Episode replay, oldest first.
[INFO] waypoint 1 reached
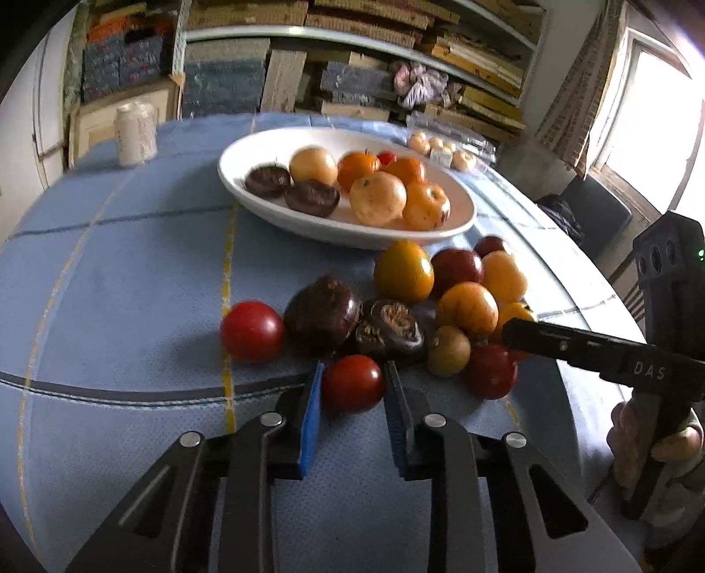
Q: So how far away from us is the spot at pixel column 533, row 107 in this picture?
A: ~1072 mm
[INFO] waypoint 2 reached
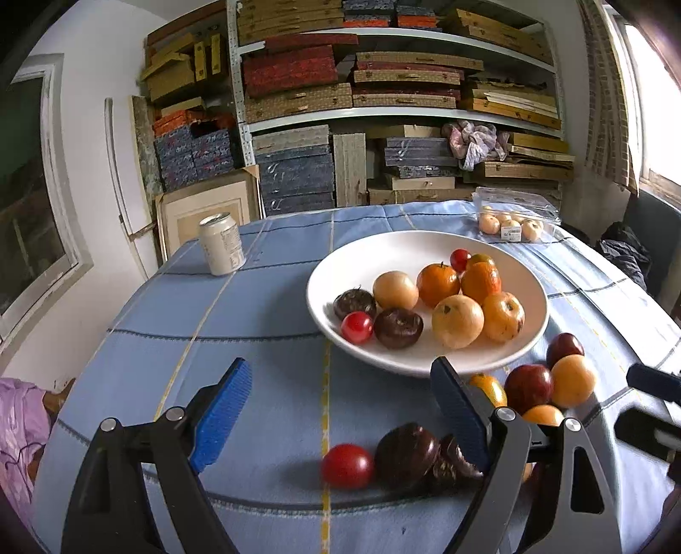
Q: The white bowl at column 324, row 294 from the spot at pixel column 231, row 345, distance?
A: ~112 mm
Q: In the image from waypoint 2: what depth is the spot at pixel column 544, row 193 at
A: ~1135 mm
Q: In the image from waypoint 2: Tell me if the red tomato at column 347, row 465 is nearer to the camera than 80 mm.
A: no
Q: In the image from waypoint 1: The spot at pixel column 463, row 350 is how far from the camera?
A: ~137 mm
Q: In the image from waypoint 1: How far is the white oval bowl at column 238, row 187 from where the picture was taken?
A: ~166 mm
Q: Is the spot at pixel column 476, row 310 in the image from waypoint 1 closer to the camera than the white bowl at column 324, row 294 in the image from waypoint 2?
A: yes
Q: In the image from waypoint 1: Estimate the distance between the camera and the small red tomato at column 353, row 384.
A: ~108 mm
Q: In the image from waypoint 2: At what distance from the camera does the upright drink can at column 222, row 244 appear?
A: ~363 mm
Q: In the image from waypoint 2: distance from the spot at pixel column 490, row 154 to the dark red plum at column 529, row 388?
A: ~1356 mm
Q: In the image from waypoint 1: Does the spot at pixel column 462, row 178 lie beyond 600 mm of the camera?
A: no
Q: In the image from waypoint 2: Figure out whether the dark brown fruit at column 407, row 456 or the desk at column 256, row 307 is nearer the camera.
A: the dark brown fruit
